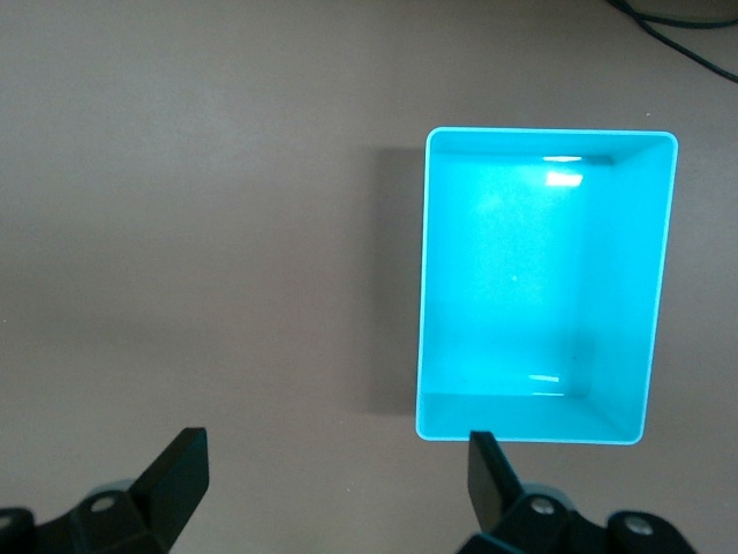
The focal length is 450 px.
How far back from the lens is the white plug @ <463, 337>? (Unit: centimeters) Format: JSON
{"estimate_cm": null}
Point to a turquoise bin, then give the depth in centimeters. Format: JSON
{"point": [423, 290], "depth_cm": 45.8}
